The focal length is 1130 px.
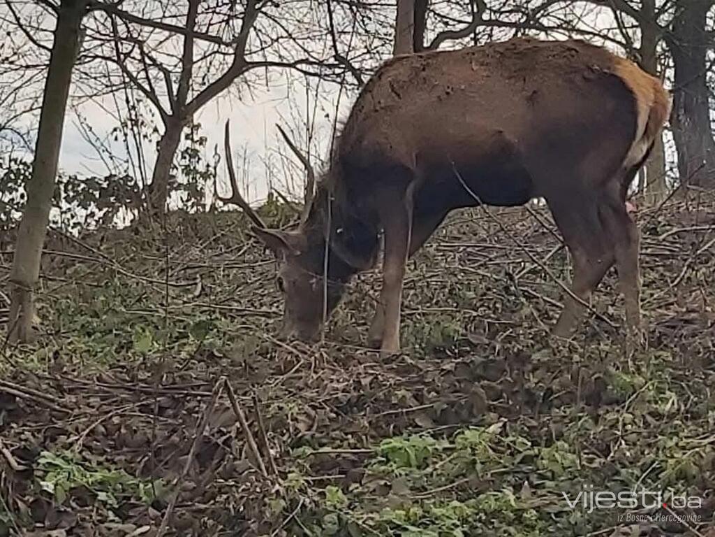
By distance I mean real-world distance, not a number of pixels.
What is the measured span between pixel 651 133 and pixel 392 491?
12.8 ft

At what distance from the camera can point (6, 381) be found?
5.84 metres

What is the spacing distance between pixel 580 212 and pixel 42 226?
11.9ft

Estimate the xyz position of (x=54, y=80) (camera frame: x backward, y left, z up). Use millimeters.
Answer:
(-7668, 2060, 1281)

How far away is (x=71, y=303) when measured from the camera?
9.34 meters

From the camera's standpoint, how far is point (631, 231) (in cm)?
740

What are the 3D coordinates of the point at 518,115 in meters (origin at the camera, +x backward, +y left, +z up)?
(-7.48, -1.07, 1.01)

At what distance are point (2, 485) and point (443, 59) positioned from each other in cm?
461

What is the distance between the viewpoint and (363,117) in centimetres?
802

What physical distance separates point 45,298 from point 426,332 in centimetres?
357

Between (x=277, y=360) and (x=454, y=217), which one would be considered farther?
(x=454, y=217)

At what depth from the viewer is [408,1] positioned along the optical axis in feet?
36.3

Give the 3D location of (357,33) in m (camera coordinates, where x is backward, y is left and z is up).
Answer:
(-13.01, 0.00, 2.70)

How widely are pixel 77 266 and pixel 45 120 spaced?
3.65m

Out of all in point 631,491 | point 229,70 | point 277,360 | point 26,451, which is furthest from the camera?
point 229,70

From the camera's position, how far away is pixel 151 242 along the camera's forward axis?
39.1 ft

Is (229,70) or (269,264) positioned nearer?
(269,264)

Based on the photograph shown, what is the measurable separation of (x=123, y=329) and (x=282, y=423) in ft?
11.9

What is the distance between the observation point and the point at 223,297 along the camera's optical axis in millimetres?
9453

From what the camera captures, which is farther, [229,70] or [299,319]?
[229,70]

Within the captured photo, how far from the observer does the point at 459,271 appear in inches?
347

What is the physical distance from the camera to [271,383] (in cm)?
614

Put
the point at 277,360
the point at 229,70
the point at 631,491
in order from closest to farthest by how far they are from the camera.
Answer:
the point at 631,491 < the point at 277,360 < the point at 229,70
